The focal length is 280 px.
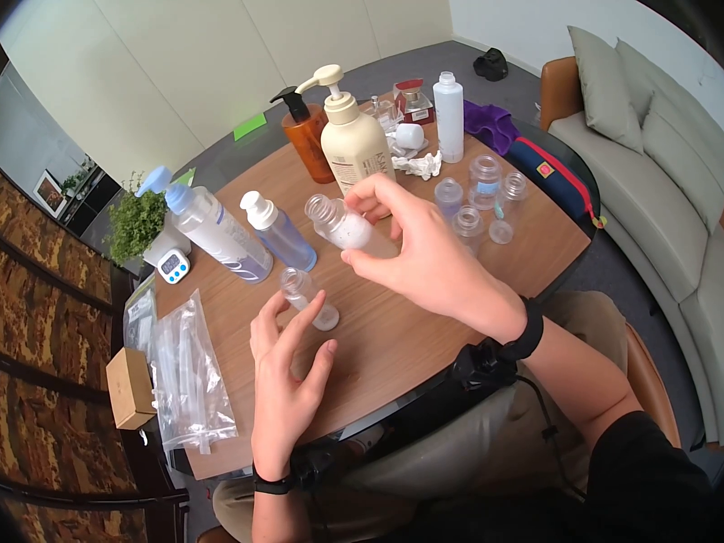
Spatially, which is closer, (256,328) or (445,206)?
(256,328)

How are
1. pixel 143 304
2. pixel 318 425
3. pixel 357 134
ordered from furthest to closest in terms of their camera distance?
pixel 143 304 → pixel 318 425 → pixel 357 134

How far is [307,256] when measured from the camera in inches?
15.67

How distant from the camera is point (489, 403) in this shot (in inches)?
20.14

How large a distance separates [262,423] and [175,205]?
0.270m

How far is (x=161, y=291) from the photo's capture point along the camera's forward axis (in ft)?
1.665

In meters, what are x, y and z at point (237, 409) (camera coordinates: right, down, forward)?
(-0.181, 0.205, 0.343)

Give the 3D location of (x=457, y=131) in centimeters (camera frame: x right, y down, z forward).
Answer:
(15.8, -23.0, 39.6)

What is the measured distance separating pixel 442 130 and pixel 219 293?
479 mm

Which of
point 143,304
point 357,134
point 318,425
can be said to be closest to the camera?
point 357,134

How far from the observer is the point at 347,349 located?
0.353m

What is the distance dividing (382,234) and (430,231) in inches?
3.69

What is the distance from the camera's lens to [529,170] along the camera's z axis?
40.2 centimetres

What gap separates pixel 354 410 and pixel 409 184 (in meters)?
0.352

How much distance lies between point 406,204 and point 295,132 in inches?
11.33

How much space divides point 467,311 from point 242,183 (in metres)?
0.539

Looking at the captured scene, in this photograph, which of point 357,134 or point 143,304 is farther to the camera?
point 143,304

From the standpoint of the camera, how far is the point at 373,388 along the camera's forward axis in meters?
0.320

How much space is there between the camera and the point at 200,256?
1.677 ft

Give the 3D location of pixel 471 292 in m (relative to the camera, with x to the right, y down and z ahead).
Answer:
(0.087, 0.016, 0.208)

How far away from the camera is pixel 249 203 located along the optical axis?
0.961 feet

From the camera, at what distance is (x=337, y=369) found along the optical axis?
1.123 feet
